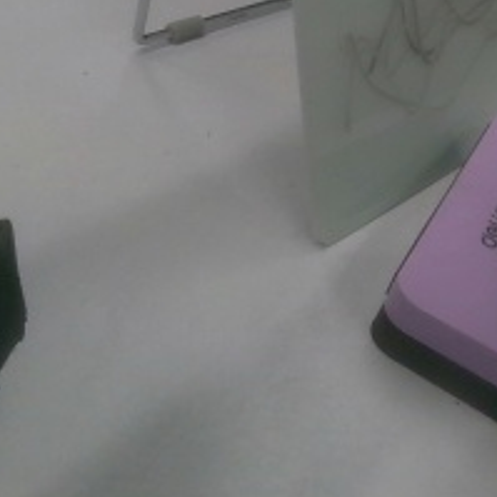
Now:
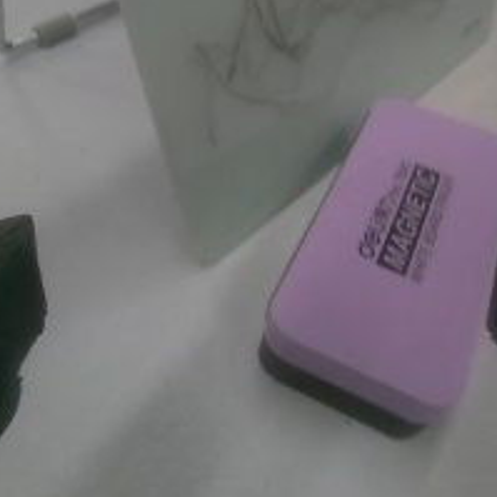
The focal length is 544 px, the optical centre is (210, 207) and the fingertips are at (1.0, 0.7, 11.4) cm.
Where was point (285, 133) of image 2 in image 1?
[409, 132]
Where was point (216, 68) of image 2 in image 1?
[360, 59]
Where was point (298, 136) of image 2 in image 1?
[419, 137]
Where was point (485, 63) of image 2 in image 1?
out of view
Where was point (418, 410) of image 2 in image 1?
out of view
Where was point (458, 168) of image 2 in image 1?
out of view
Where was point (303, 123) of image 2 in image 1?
[425, 126]
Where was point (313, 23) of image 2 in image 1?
[447, 32]
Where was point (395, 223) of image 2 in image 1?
out of view
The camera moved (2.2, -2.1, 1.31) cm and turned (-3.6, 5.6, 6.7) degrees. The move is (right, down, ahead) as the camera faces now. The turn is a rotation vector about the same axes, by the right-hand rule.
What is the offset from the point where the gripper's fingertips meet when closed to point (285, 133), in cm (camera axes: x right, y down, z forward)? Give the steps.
Match in image 1: (409, 132)
Lens distortion: small
With the camera's turn undone = (409, 132) rotated by (3.6, -5.6, -6.7) degrees = (341, 80)
Parallax in x = 341 - 285 = 56 px
Pixels from centre = 341 - 210 = 131 px
Depth = (focal length · move right - pixels from centre · move ahead) / parallax = (544 · 2.2 - 131 · 1.31) / 56 = (1196.8 - 171.61) / 56 = 1025.19 / 56 = 18.3 cm
Right of the camera = (x - centre x) · depth / focal length = (285 - 210) · 18.3 / 544 = 2.5 cm
Down from the camera = (y - centre y) · depth / focal length = (133 - 207) · 18.3 / 544 = -2.5 cm
From the fingertips = (right, down, depth) - fingertips = (2.5, -2.5, 18.3) - (1.0, 0.7, 11.4) = (1.5, -3.2, 6.9) cm
Between the fingers? no
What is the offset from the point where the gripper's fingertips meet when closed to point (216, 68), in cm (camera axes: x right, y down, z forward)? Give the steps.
Match in image 1: (360, 59)
Lens distortion: small
With the camera's turn undone = (360, 59) rotated by (3.6, -5.6, -6.7) degrees = (287, 12)
Parallax in x = 287 - 216 = 71 px
Pixels from centre = 287 - 210 = 77 px
Depth = (focal length · move right - pixels from centre · move ahead) / parallax = (544 · 2.2 - 77 · 1.31) / 71 = (1196.8 - 100.87) / 71 = 1095.93 / 71 = 15.4 cm
Right of the camera = (x - centre x) · depth / focal length = (216 - 210) · 15.4 / 544 = 0.2 cm
Down from the camera = (y - centre y) · depth / focal length = (68 - 207) · 15.4 / 544 = -3.9 cm
From the fingertips = (right, down, depth) - fingertips = (0.2, -3.9, 15.4) - (1.0, 0.7, 11.4) = (-0.8, -4.6, 4.0) cm
Between the fingers? no
